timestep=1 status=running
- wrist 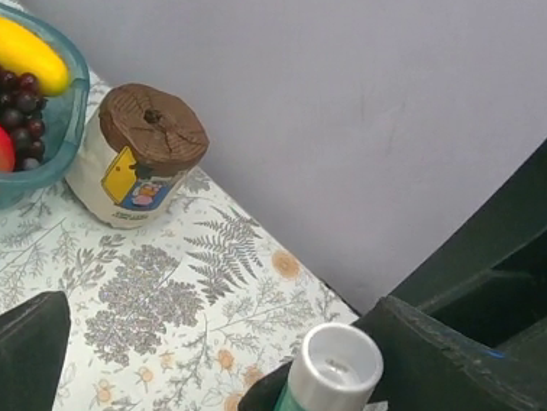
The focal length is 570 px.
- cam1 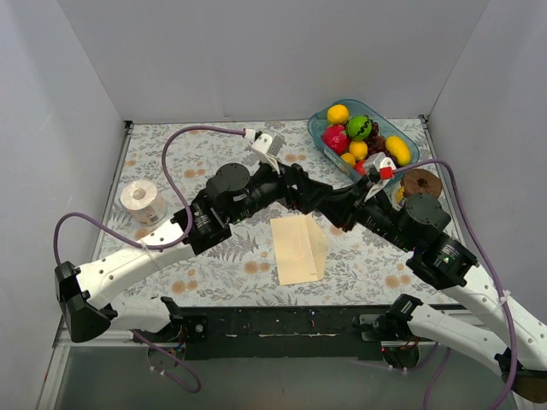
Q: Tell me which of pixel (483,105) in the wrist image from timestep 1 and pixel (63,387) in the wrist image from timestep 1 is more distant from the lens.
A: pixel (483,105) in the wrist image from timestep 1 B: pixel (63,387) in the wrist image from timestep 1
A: A: pixel (483,105) in the wrist image from timestep 1
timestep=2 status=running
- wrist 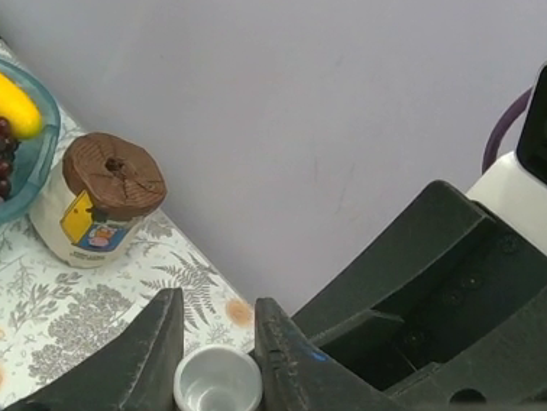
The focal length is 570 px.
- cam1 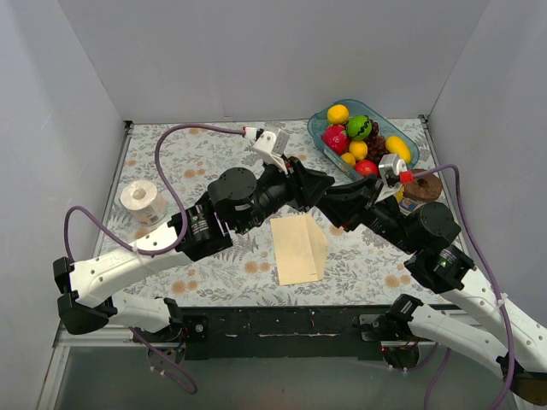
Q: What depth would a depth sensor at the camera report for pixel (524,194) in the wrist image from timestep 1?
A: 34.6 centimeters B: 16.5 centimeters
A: B: 16.5 centimeters
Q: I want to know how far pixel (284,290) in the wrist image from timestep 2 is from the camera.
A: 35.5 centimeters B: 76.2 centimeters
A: B: 76.2 centimeters
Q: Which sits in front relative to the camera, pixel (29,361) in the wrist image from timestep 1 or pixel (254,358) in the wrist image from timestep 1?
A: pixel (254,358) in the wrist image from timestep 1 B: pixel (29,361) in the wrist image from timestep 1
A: B: pixel (29,361) in the wrist image from timestep 1
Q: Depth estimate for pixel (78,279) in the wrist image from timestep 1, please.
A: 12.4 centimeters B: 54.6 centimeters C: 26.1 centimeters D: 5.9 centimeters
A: B: 54.6 centimeters
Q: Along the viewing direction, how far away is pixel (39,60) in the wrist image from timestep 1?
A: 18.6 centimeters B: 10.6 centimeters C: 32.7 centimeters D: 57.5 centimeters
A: D: 57.5 centimeters
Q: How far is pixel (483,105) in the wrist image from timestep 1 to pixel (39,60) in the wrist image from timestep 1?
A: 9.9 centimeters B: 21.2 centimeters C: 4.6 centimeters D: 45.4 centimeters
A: D: 45.4 centimeters
